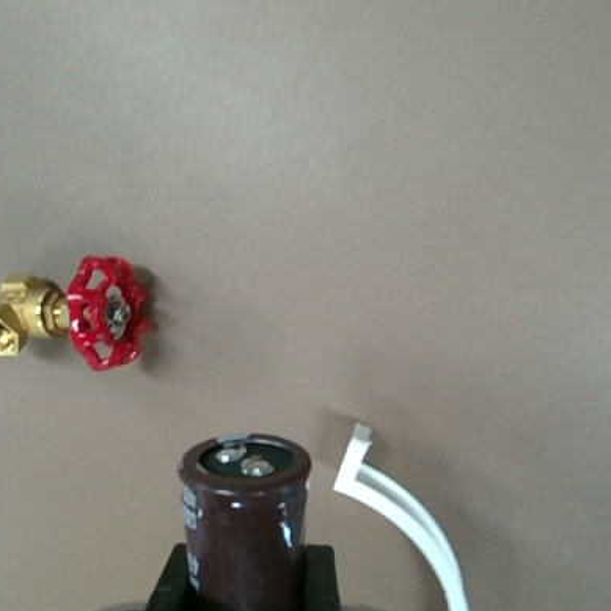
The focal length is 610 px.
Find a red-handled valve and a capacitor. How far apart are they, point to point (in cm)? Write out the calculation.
Red-handled valve: pixel (107, 324), depth ≈ 25.9 cm
Capacitor: pixel (244, 481), depth ≈ 13.2 cm
Difference in the image plane ≈ 8.1 cm
Depth difference = 25.9 - 13.2 = 12.7 cm
Distance = sqrt(difference in the image plane^2 + depth difference^2) = sqrt(8.1^2 + 12.7^2) = 15.1 cm
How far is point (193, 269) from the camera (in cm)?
28.8
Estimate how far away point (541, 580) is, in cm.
28.9
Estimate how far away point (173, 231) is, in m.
0.29
